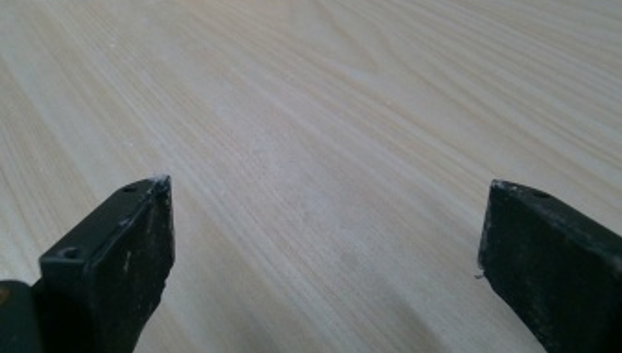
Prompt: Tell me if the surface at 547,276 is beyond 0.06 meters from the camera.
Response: yes

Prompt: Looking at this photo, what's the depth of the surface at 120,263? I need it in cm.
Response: 6.8 centimeters

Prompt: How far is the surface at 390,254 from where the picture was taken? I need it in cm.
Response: 13.7 centimeters

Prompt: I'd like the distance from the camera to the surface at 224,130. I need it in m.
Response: 0.164 meters

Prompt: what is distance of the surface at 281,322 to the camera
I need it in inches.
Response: 4.8 inches

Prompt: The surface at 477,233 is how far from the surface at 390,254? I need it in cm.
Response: 3.2 centimeters

